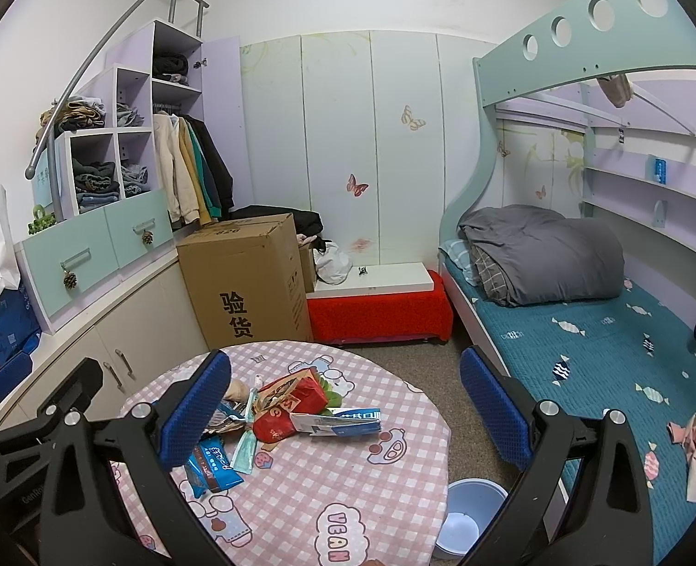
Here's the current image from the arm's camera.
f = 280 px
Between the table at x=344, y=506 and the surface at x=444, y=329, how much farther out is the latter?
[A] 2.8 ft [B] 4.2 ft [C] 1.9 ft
[B] 4.2 ft
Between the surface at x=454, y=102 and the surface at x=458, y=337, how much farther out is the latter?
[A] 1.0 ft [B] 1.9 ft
[A] 1.0 ft
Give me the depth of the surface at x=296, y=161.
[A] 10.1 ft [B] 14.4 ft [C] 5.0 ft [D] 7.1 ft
[C] 5.0 ft
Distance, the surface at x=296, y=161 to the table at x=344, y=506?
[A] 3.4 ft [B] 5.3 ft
[B] 5.3 ft
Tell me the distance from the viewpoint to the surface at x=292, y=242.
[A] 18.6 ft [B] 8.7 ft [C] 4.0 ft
[C] 4.0 ft
